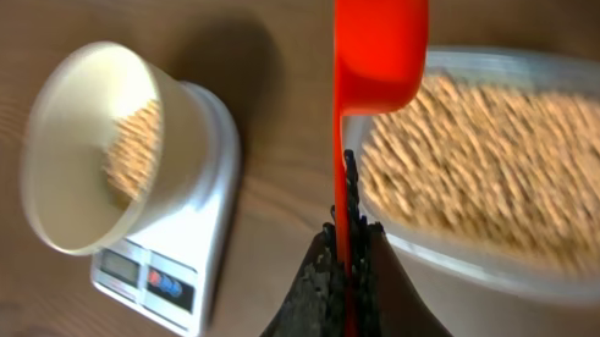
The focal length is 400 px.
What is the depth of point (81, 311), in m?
0.433
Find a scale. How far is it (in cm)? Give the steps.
Location: (155, 269)
Edge pixels: (139, 312), (234, 126)
Size in pixels = sqrt((234 - 139)**2 + (312 - 126)**2) = 209 px
Actual size ~ 20.2 cm
Depth = focal length * actual size / size in pixels = 400 * 20.2 / 209 = 38.7 cm
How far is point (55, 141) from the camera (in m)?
0.365
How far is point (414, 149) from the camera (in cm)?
23.8
